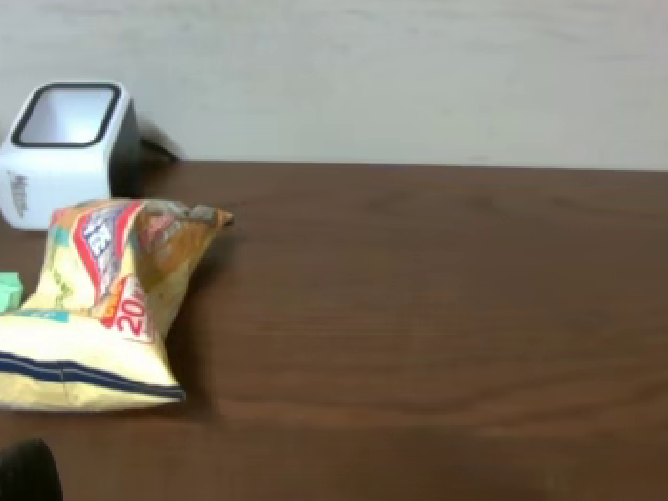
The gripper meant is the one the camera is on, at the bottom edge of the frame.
In camera coordinates, the chip bag at pixel x=66, y=354 has a depth of two hundred eighty-eight millimetres.
For alignment with the chip bag at pixel x=66, y=354, the direction of travel is left.
